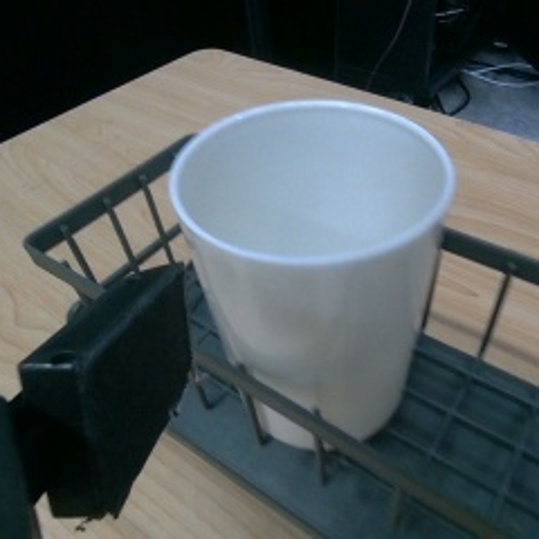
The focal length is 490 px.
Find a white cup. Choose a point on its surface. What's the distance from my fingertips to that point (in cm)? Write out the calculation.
Where the fingertips would meet: at (374, 306), depth ≈ 11.2 cm
White cup: at (311, 183), depth ≈ 16.7 cm
Ahead = object depth - fingertip depth = 16.7 - 11.2 = 5.5 cm
Right of the fingertips ≈ -1.7 cm
Down from the fingertips ≈ -3.8 cm
Total distance = √(ahead² + right² + down²) = √(5.5² + (-1.7)² + (-3.8)²) = 6.9 cm
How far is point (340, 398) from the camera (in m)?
0.147
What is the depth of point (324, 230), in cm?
17.8
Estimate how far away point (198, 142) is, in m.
0.137
